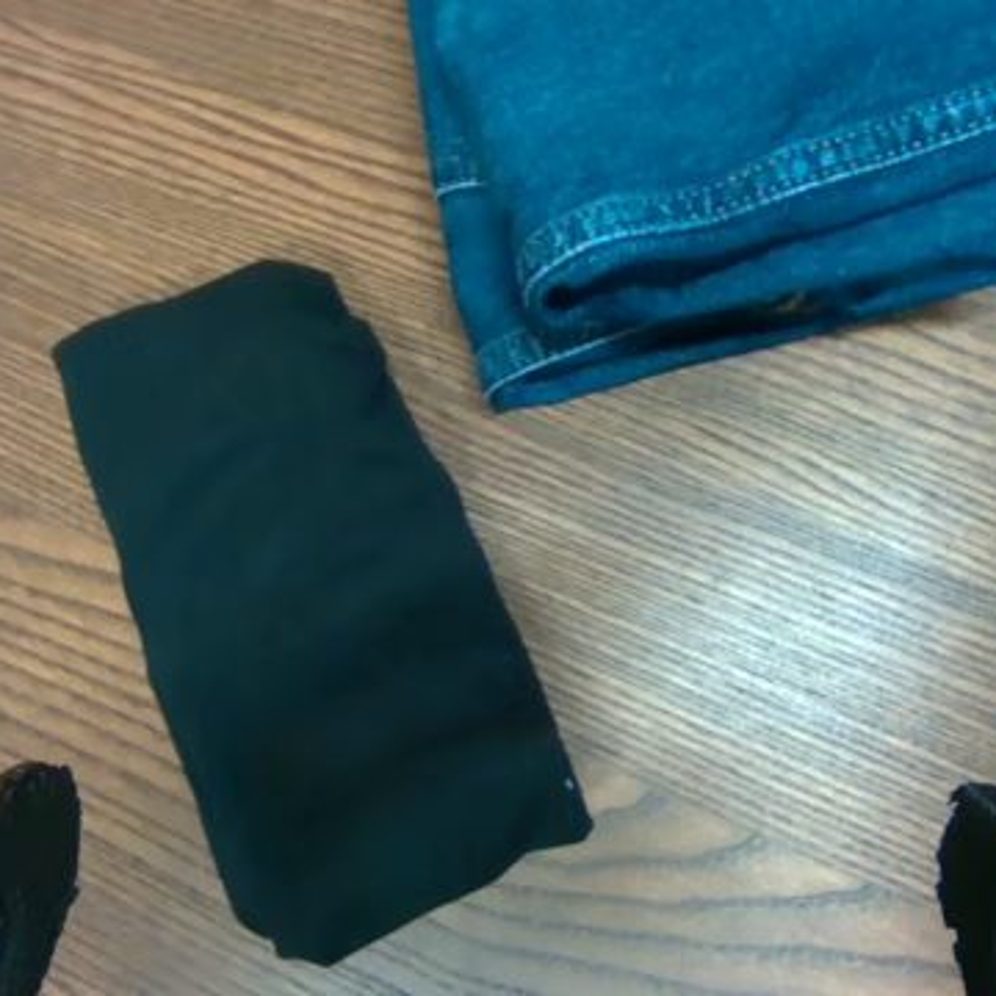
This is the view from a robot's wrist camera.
How much farther forward along the tool axis is the black cloth at (347, 687) than the fingertips?
Answer:
Approximately 0.122 meters
How much farther forward along the tool axis is the jeans at (740, 170) than the fingertips?
Answer:
Approximately 0.160 meters
Would you need to slide right to line up with the black cloth at (347, 687)?
Answer:
No
To line the tool tip up with the jeans at (740, 170), do you move up or down in the image?
Answer:
Up
